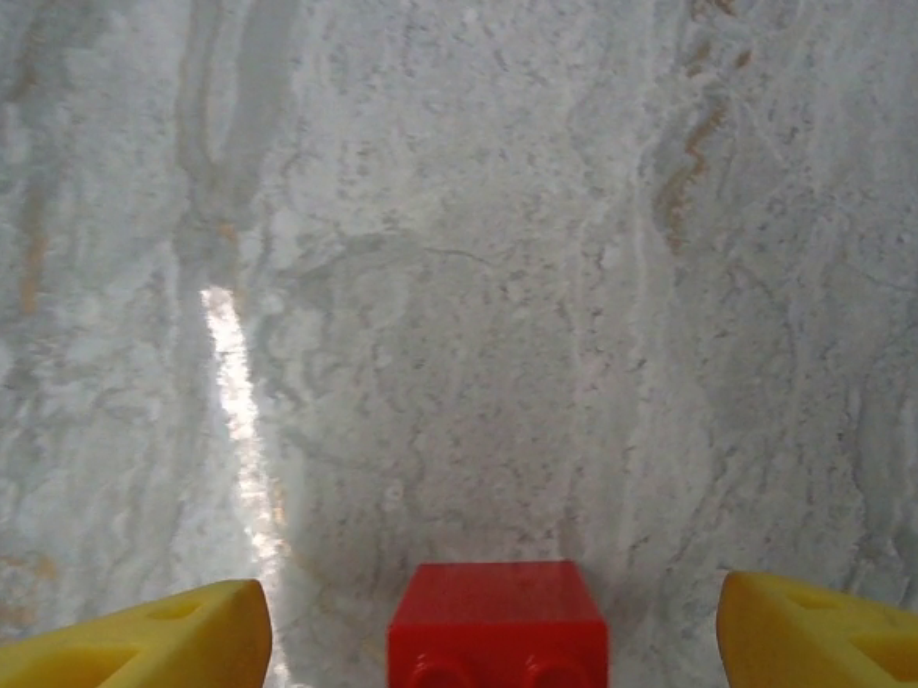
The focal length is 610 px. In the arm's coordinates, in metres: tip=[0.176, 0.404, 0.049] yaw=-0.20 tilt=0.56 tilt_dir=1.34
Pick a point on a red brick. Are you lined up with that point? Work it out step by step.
Red brick: pixel (498, 657)
Going straight down, the gripper lands at: (493, 607)
Gap right in the picture ≈ 0.001 m
Gap up in the picture ≈ -0.006 m
Picture right, in the arm's axes = (cos(yaw), sin(yaw)) = (cos(-0.20), sin(-0.20)) = (0.980, -0.199)
Picture up, in the arm's axes = (-sin(yaw), cos(yaw)) = (0.199, 0.980)
Move = gap right × picture right + gap up × picture up = 0.001 × (0.980, -0.199) + (-0.006) × (0.199, 0.980) = (0.000, -0.006) m
Target = tip + move = (0.176, 0.404) + (0.000, -0.006) = (0.176, 0.398) m
Length of the move = √(0.000² + (-0.006)²) = 0.006 m
Lined up (within 0.02 m)? 0.006 < 0.02, so yes
